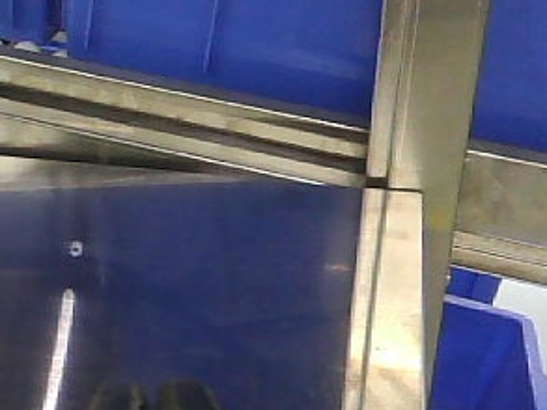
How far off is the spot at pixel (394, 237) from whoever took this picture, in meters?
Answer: Looks like 0.61 m.
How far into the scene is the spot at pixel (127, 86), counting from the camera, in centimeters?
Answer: 71 cm or so.
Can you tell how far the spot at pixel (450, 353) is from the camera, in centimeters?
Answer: About 138 cm.
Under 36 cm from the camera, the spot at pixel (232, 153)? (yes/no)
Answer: no
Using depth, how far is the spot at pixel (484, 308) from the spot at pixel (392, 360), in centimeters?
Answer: I get 89 cm.
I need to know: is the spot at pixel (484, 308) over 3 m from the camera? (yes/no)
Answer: no
